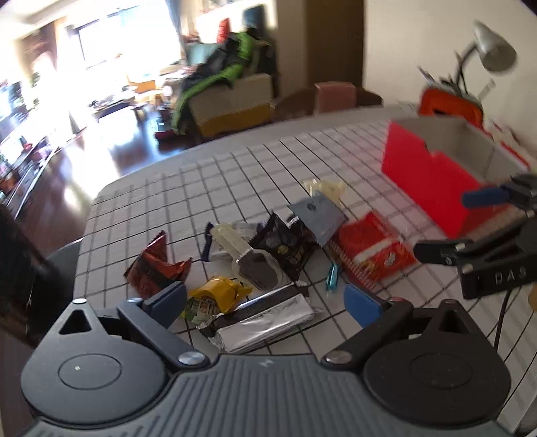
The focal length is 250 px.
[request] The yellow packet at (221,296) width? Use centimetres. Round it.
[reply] Around 4 cm
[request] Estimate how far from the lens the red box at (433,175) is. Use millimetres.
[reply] Around 318 mm
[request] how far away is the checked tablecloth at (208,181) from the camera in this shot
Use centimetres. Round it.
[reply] Around 46 cm
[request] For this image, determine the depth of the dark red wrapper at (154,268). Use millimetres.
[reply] Around 257 mm
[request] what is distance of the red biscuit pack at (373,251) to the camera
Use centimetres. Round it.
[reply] Around 28 cm
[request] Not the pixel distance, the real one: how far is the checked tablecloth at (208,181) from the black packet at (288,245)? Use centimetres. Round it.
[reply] Around 24 cm
